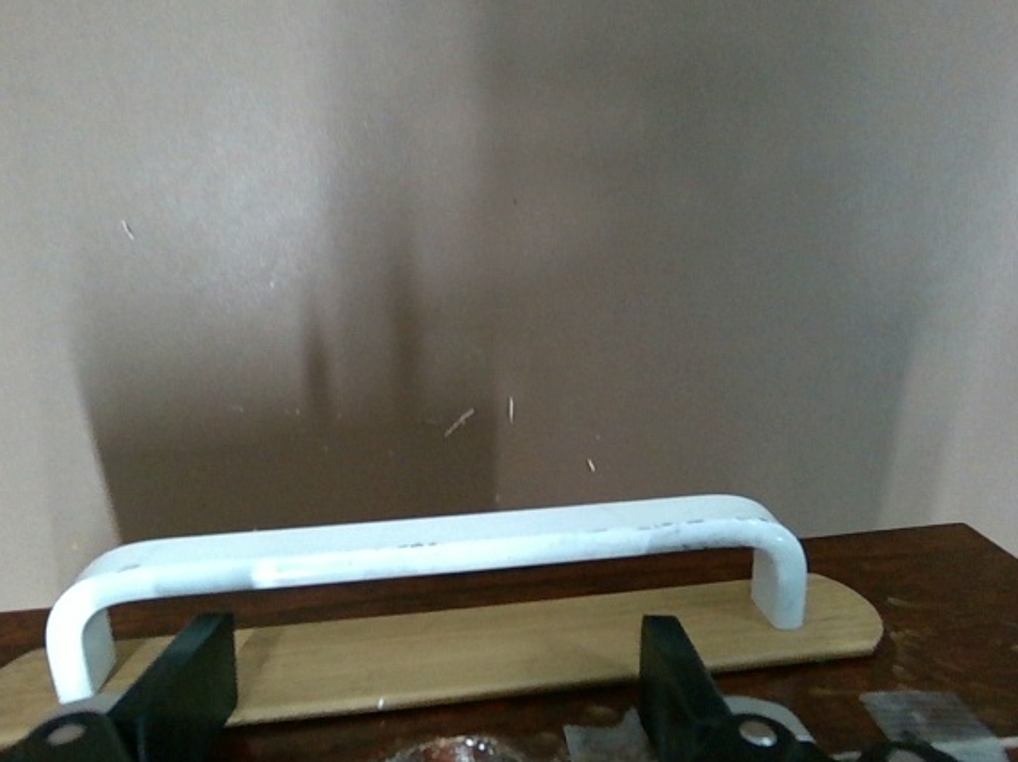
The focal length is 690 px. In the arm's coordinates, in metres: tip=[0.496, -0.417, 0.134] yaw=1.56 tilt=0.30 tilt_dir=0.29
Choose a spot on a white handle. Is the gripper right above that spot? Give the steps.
White handle: pixel (440, 548)
Where the gripper would land: (425, 400)
Gap right in the image ≈ 0.002 m
Gap up in the image ≈ 0.027 m (as if seen from straight overhead; perspective puts the point's pixel below the landing spot)
Image right, in the arm's axes = (cos(yaw), sin(yaw)) = (cos(1.56), sin(1.56)) = (0.011, 1.000)
Image up, in the arm's axes = (-sin(yaw), cos(yaw)) = (-1.000, 0.011)
Move = gap right × image right + gap up × image up = 0.002 × (0.011, 1.000) + 0.027 × (-1.000, 0.011) = (-0.027, 0.002) m
Goal = tip + move = (0.496, -0.417) + (-0.027, 0.002) = (0.469, -0.415) m
Distance to move = √((-0.027)² + 0.002²) = 0.027 m
Lined up (within 0.02 m)? 0.027 ≥ 0.02, so no
